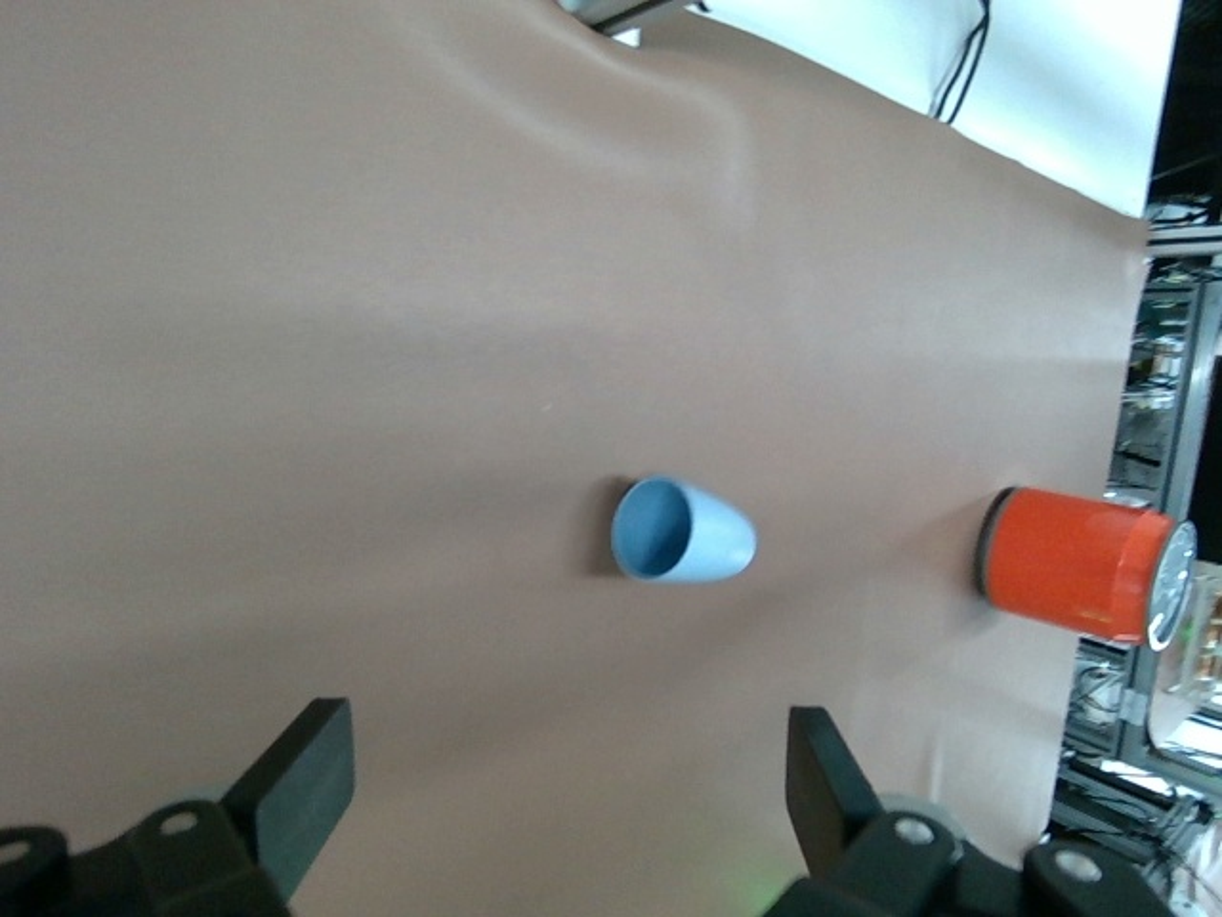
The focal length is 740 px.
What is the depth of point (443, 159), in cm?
44.8
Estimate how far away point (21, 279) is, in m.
0.332
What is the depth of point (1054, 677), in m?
1.308
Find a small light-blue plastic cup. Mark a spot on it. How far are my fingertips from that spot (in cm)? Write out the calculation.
Where the fingertips would meet: pixel (570, 746), depth ~ 16.4 cm
Small light-blue plastic cup: pixel (669, 539), depth ~ 59.7 cm
Forward = object depth - fingertip depth = 59.7 - 16.4 = 43.3 cm
Right of the fingertips ~ 5.2 cm
Down from the fingertips ~ -0.4 cm
Distance = sqrt(forward**2 + right**2 + down**2) = sqrt(43.3**2 + 5.2**2 + (-0.4)**2) = 43.6 cm
